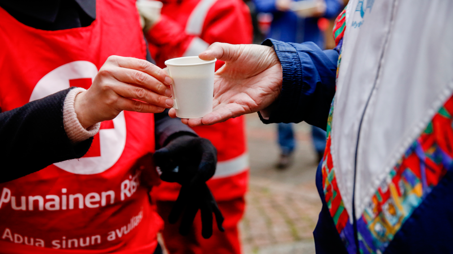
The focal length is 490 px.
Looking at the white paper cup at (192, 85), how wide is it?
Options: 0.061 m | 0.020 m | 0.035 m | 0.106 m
0.061 m
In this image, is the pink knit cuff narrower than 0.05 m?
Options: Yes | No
No
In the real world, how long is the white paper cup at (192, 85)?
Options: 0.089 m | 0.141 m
0.089 m
